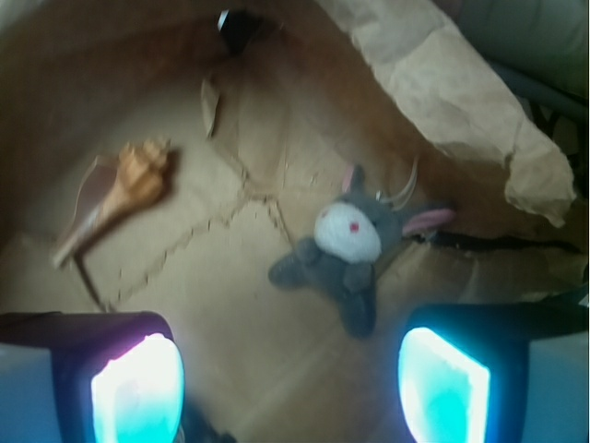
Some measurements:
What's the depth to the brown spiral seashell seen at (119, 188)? Estimated at 0.154 m.
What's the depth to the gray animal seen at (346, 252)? Estimated at 0.140 m.
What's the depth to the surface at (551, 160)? Estimated at 0.066 m.
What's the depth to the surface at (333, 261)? Estimated at 0.146 m.
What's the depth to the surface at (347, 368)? Estimated at 0.174 m.
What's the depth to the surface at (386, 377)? Estimated at 0.174 m.
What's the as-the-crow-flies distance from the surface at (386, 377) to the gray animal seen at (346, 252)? I get 0.089 m.
